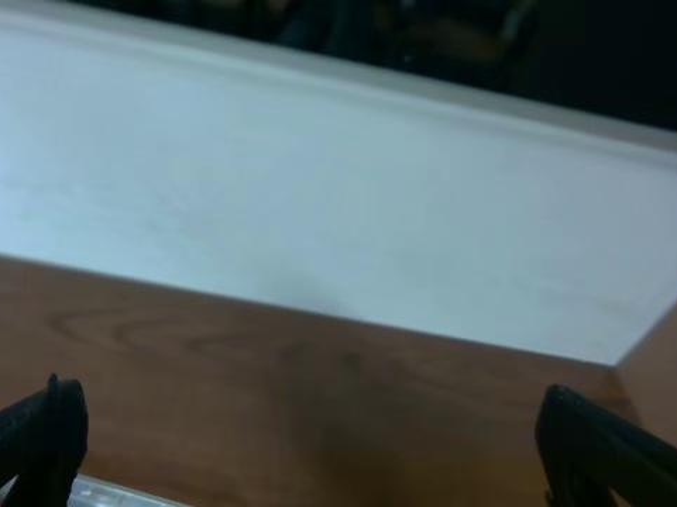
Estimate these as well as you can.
[INFO] the spot at pixel (14, 20) camera range: 48 cm.
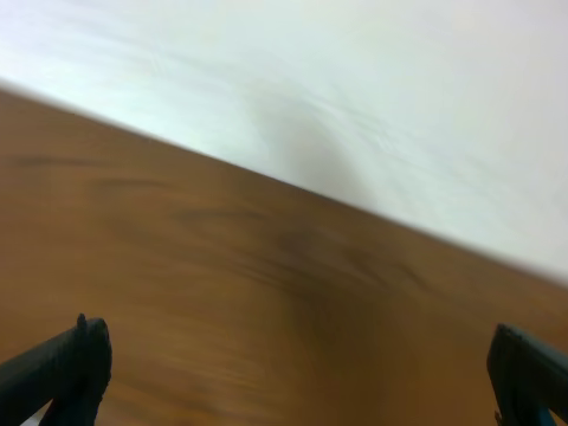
[INFO] the spot at pixel (385, 368) camera range: 45 cm.
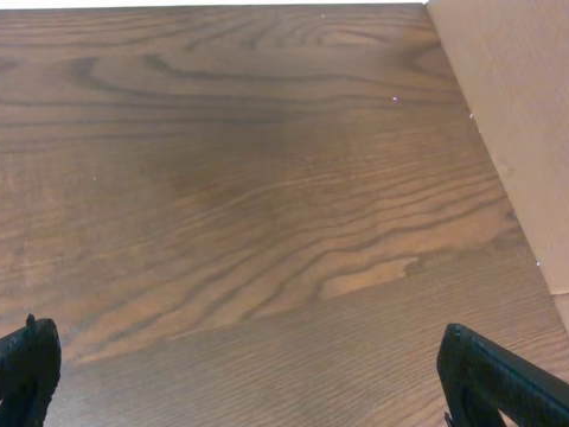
[INFO] the spot at pixel (420, 378) camera range: 39 cm.
